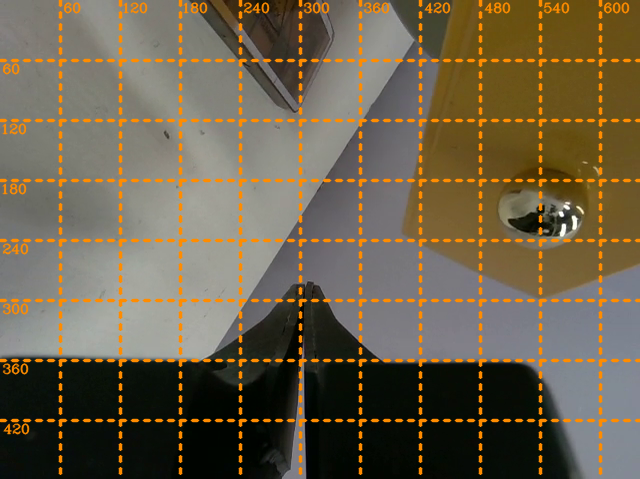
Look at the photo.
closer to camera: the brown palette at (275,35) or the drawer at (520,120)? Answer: the drawer
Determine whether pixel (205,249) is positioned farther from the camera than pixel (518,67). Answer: yes
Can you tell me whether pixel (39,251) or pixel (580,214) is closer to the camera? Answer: pixel (580,214)
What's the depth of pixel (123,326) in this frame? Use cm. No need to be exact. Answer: 19 cm
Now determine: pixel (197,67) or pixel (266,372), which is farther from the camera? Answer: pixel (197,67)
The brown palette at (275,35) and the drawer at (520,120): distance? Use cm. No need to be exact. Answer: 13 cm
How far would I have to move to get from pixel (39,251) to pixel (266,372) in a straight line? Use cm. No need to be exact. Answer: 11 cm
